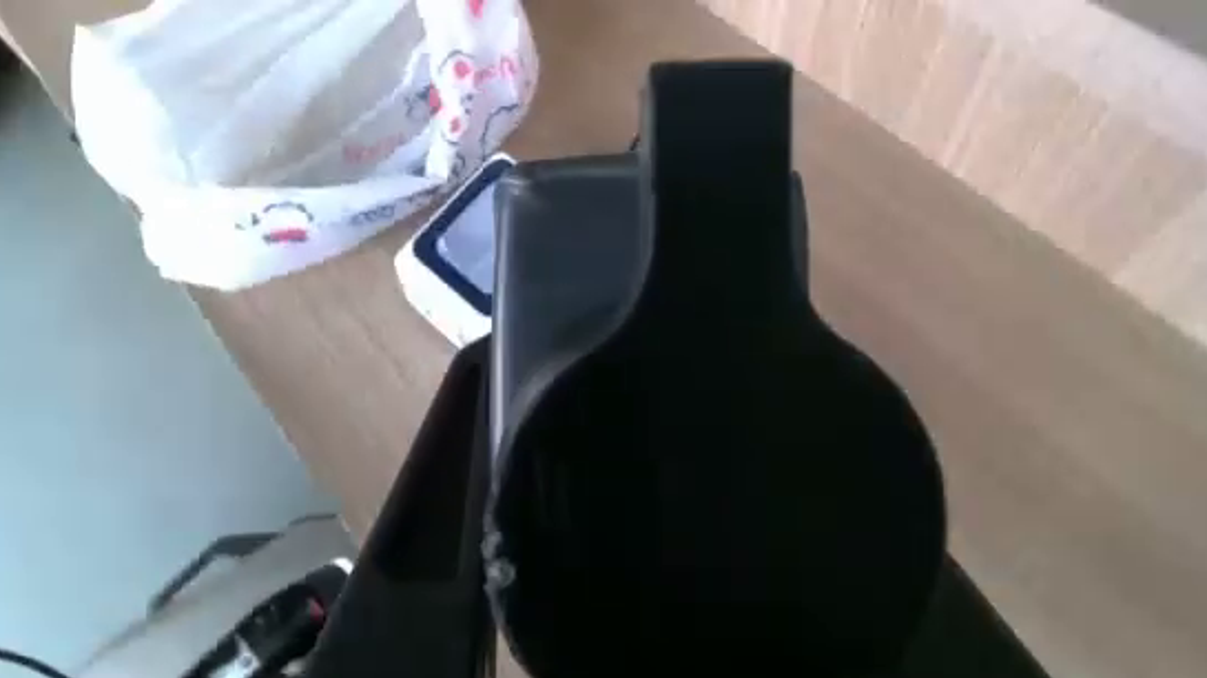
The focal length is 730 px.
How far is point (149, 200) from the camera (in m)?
0.465
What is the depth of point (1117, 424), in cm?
44.1
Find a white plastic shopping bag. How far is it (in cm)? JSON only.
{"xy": [284, 118], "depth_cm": 57.8}
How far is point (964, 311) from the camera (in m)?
0.479
